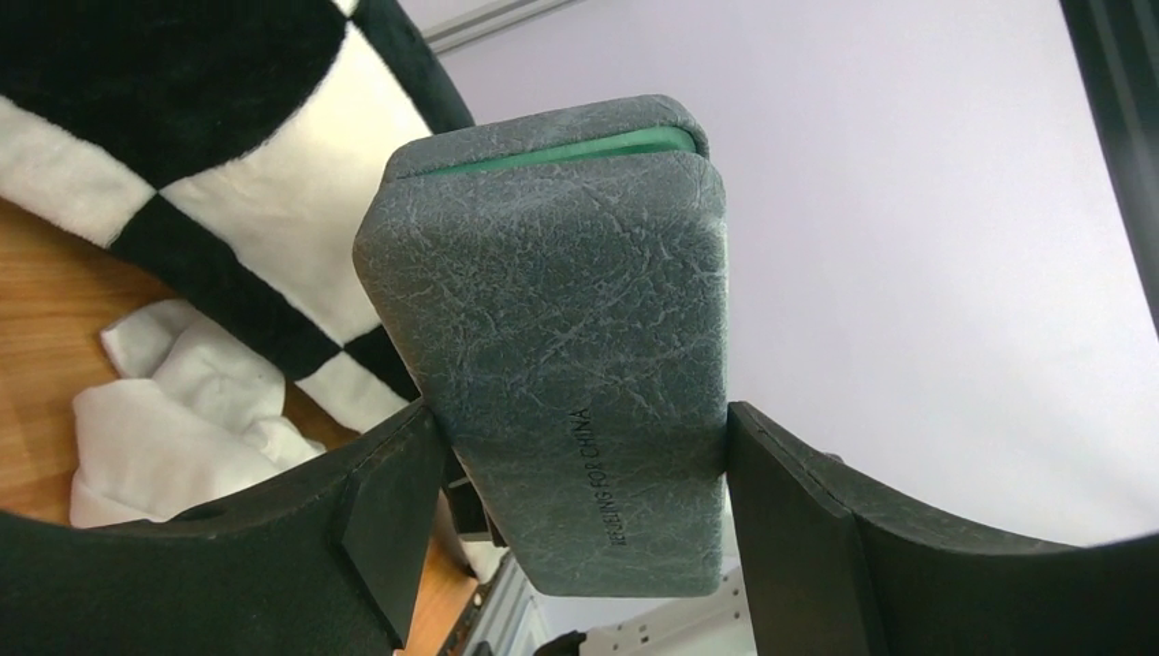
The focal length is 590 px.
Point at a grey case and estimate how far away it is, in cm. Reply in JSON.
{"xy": [541, 269], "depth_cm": 10.4}
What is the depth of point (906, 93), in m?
0.777
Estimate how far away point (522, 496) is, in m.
0.157
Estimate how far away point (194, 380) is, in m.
0.352
